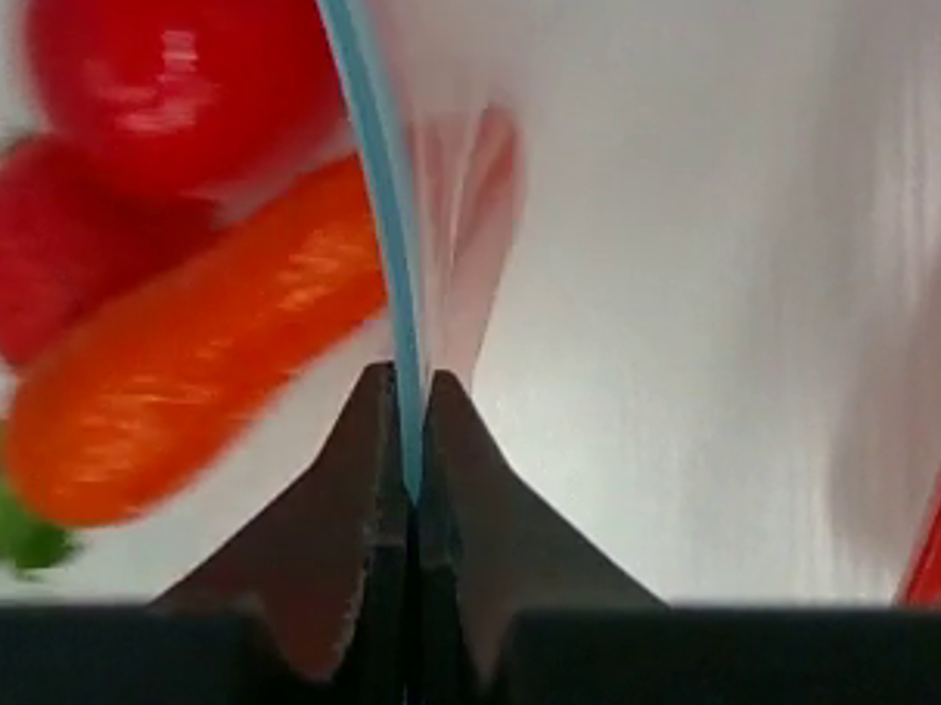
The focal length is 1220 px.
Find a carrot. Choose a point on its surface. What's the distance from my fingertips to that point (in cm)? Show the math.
Where the fingertips would meet: at (411, 392), depth ~ 14.9 cm
Carrot: at (147, 389), depth ~ 25.1 cm
Forward = object depth - fingertip depth = 25.1 - 14.9 = 10.2 cm
Right of the fingertips ~ -5.6 cm
Down from the fingertips ~ 1.3 cm
Straight-line distance = sqrt(forward**2 + right**2 + down**2) = sqrt(10.2**2 + (-5.6)**2 + 1.3**2) = 11.7 cm
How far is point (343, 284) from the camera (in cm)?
25.5
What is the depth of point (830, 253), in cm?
28.7
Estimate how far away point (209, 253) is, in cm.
26.2
